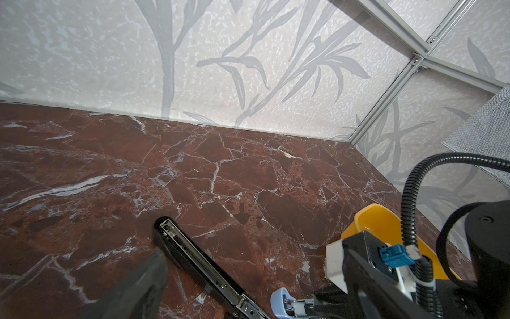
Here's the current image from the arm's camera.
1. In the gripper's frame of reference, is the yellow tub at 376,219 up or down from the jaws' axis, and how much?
Shift 21.5 cm down.
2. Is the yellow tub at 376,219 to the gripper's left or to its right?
Right for the yellow tub at 376,219.
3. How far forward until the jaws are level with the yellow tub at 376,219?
24.5 cm or so.
